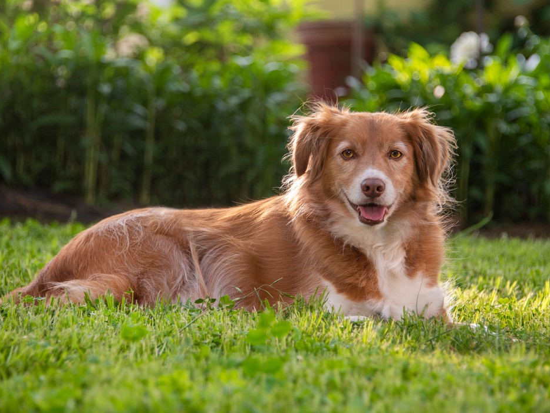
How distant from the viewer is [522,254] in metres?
4.97

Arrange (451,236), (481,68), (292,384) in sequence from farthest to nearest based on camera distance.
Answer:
(481,68) > (451,236) > (292,384)

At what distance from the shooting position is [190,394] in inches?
72.9

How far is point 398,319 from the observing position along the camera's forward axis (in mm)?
3182

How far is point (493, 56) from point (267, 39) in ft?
13.6

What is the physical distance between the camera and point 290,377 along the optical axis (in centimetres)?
209

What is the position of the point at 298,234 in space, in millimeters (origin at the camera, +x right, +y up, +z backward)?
(129, -153, -3444)

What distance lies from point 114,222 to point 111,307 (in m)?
0.73

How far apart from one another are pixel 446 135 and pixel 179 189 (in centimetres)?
421

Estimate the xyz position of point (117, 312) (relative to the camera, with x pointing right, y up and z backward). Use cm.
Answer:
(-74, -50, -293)

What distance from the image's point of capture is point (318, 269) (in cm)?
332

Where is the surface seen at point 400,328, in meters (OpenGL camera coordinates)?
(0.57, -0.55, -2.86)

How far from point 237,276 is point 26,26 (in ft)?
15.3

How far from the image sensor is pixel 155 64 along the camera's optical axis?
279 inches

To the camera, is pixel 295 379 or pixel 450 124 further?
pixel 450 124

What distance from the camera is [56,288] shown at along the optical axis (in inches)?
131

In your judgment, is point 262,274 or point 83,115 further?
point 83,115

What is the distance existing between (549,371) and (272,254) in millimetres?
1600

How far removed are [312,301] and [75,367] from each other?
1369 millimetres

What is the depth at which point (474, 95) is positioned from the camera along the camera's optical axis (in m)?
6.76

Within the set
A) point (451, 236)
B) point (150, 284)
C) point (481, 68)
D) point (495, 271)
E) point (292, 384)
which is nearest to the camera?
point (292, 384)

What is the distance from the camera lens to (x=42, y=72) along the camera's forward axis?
6465mm

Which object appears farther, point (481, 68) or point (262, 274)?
point (481, 68)
